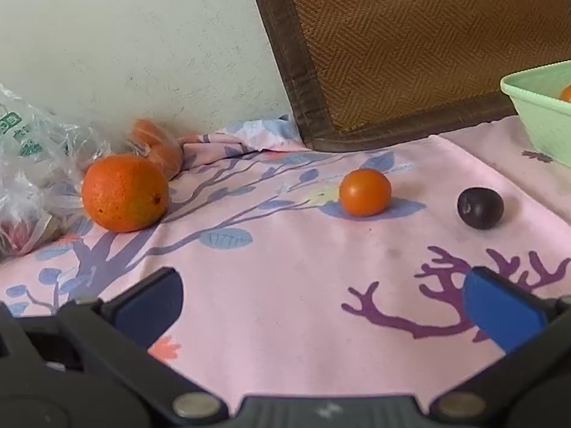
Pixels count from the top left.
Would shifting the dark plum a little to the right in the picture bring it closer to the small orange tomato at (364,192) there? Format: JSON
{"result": "no"}
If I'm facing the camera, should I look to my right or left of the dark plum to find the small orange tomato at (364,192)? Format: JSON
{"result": "right"}
